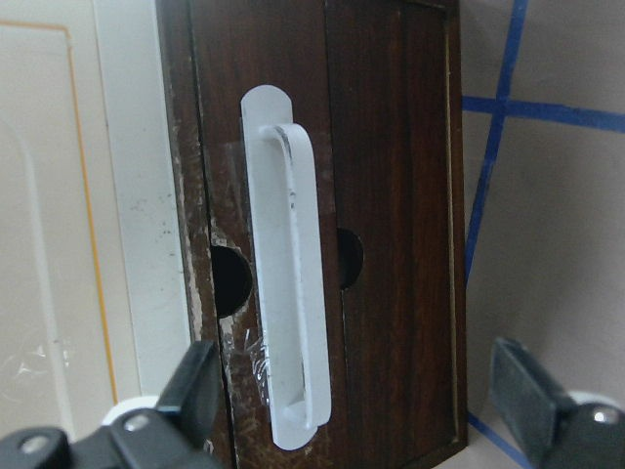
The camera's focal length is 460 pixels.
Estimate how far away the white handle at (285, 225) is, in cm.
26.1
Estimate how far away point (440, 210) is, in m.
0.32
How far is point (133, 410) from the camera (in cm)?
9.9
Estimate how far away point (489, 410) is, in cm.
34.5
